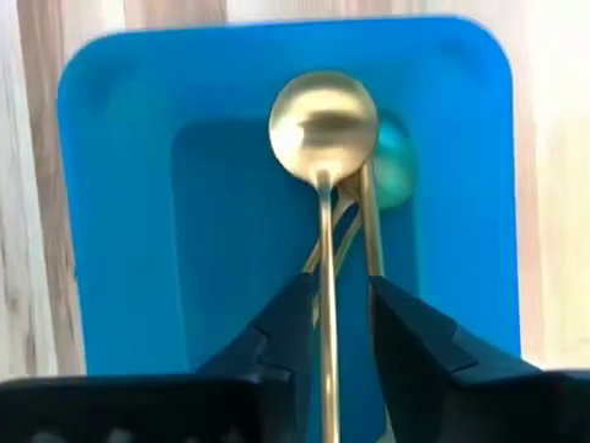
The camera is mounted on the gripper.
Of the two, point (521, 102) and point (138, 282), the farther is point (521, 102).
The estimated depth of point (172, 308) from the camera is 16.9cm.
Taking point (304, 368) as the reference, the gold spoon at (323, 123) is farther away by 5.4cm.
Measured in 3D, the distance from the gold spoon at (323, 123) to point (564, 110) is 12.7cm.
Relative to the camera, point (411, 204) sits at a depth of 17.1cm.
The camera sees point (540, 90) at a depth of 17.5cm.
